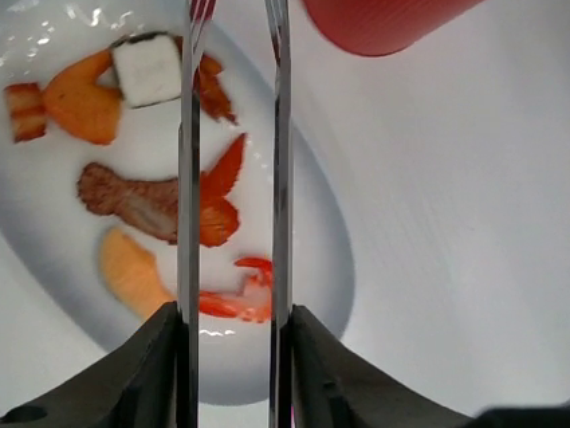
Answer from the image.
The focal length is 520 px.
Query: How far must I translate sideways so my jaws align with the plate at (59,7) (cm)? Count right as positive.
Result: -11.6
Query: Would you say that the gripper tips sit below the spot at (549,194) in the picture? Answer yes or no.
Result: yes
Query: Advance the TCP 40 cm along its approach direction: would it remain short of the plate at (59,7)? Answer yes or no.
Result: no
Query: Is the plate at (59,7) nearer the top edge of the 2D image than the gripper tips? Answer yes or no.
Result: yes
